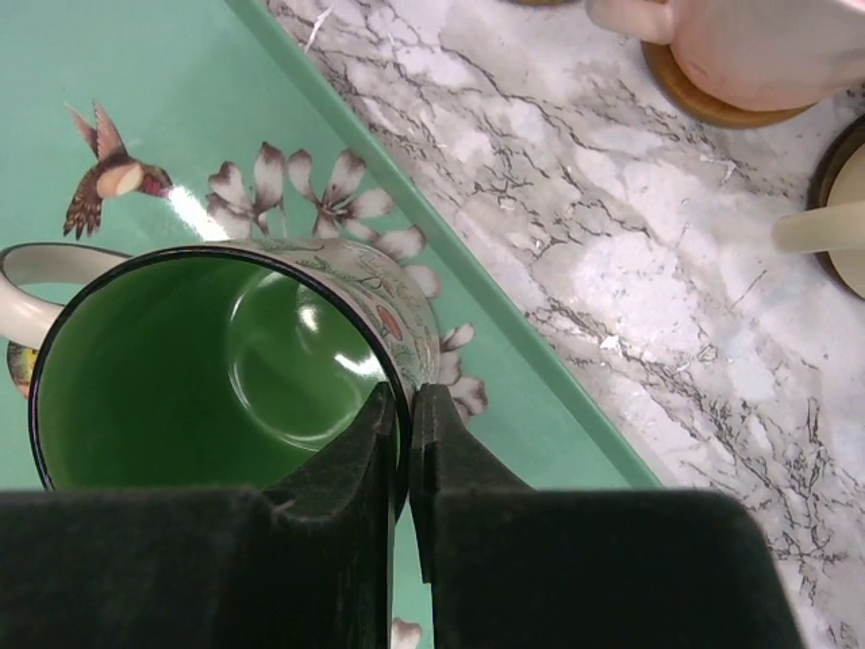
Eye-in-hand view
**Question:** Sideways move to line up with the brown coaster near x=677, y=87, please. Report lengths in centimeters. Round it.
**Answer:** I'd say 11 cm right.

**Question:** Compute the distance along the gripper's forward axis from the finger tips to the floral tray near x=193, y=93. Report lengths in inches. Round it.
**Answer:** Around 6 in forward.

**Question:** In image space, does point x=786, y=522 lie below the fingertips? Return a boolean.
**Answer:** True.

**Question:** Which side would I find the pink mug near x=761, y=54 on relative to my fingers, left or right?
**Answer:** Should be right.

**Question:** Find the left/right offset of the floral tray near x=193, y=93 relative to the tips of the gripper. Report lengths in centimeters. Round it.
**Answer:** Roughly 10 cm left.

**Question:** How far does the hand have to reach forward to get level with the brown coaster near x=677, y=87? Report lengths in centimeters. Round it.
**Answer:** 13 cm along the approach axis.

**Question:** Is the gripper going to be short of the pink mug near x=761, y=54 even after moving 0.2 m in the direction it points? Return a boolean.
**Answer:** False

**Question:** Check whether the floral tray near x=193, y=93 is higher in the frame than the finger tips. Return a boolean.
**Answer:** True.

